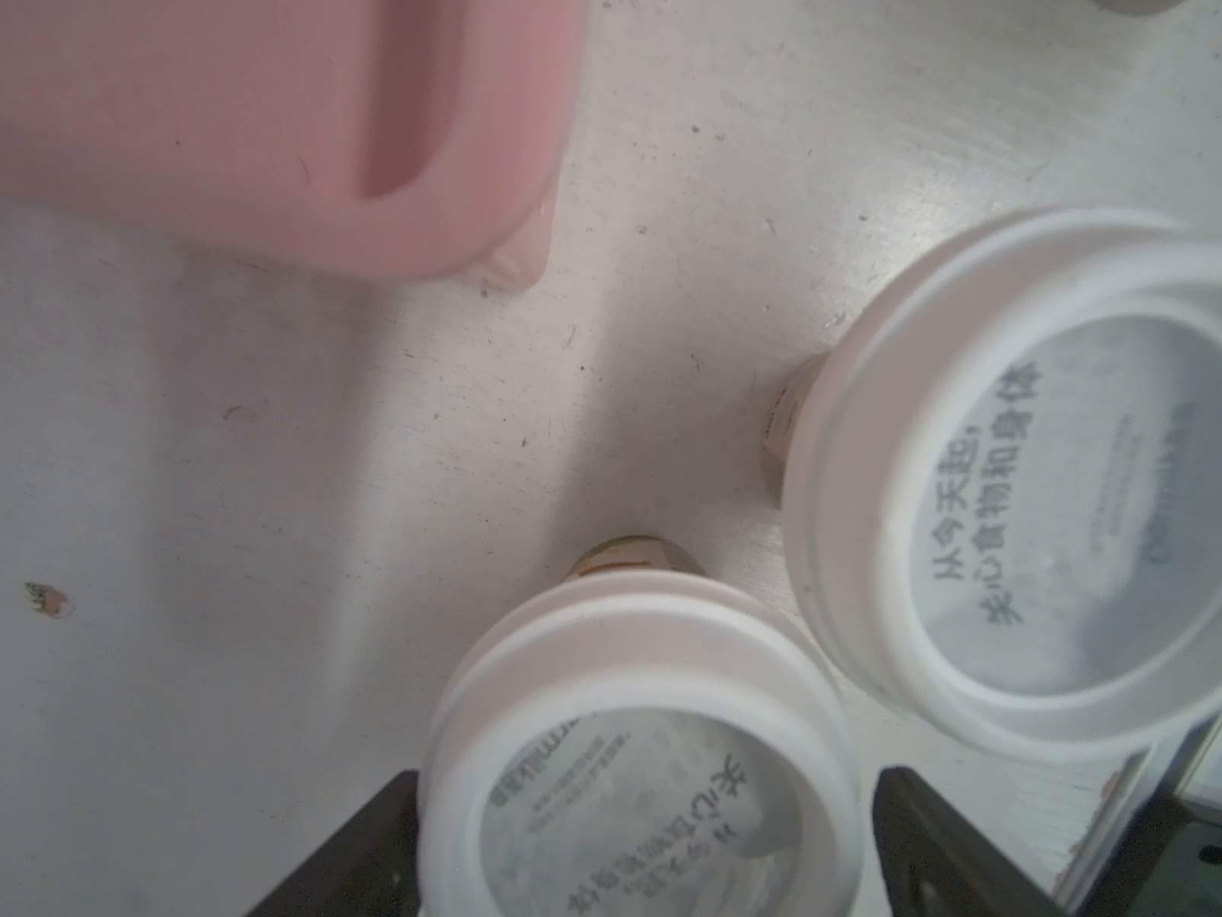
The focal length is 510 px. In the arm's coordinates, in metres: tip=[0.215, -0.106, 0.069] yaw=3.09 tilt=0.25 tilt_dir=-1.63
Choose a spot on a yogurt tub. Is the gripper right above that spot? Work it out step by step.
Yogurt tub: at (1041, 453)
Spot straight below the gripper: (626, 778)
Offset right in the picture ≈ 0.055 m
Offset up in the picture ≈ 0.060 m
Picture right, in the arm's axes = (cos(yaw), sin(yaw)) = (cos(3.09), sin(3.09)) = (-0.999, 0.052)
Picture up, in the arm's axes = (-sin(yaw), cos(yaw)) = (-0.052, -0.999)
Move = offset right × picture right + offset up × picture up = 0.055 × (-0.999, 0.052) + 0.060 × (-0.052, -0.999) = (-0.058, -0.057) m
Goal = tip + move = (0.215, -0.106) + (-0.058, -0.057) = (0.157, -0.163) m
Distance to move = √((-0.058)² + (-0.057)²) = 0.081 m
Lined up (within 0.02 m)? 0.081 ≥ 0.02, so no
